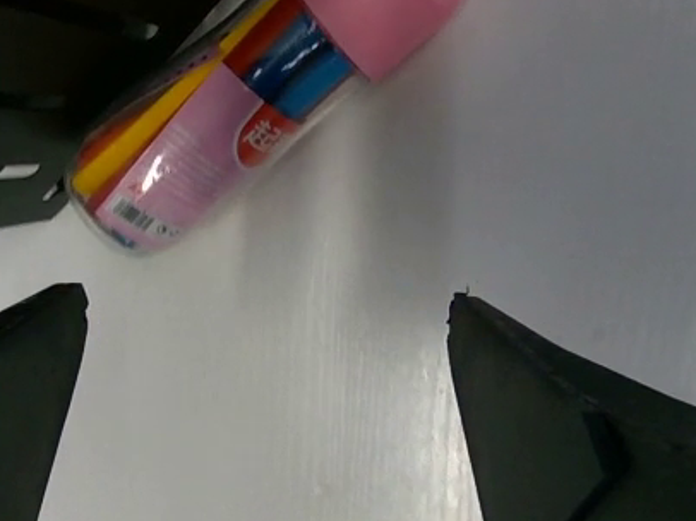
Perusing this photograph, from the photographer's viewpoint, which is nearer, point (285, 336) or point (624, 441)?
point (624, 441)

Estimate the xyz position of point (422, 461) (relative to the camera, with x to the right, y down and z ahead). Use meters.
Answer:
(0.024, 0.067, 0.230)

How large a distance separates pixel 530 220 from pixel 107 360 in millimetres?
165

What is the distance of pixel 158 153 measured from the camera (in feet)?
0.619

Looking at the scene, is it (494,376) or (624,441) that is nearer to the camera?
(624,441)

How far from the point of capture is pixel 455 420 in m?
0.225

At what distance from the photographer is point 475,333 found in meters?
0.130

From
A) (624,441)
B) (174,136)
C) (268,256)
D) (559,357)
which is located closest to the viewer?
(624,441)

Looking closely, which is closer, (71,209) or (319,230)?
(319,230)

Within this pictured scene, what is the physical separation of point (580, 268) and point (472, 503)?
0.085 metres

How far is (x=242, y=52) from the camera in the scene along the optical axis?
0.181 meters

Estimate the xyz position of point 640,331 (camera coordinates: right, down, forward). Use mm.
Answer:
(85, 21, 206)

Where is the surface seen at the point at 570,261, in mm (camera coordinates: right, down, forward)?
(66, 0, 207)

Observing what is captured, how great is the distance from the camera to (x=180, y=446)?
0.836 feet

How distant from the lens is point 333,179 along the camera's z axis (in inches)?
8.75

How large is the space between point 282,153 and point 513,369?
0.118 meters

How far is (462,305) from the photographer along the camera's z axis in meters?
0.143

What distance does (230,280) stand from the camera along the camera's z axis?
0.781ft

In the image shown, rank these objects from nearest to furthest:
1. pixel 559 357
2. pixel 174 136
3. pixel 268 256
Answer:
pixel 559 357 < pixel 174 136 < pixel 268 256

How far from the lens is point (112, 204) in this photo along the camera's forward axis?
0.638 ft

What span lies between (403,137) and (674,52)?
7.9cm

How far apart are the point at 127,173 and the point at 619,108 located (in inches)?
5.63

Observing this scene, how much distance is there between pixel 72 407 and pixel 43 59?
6.09 inches
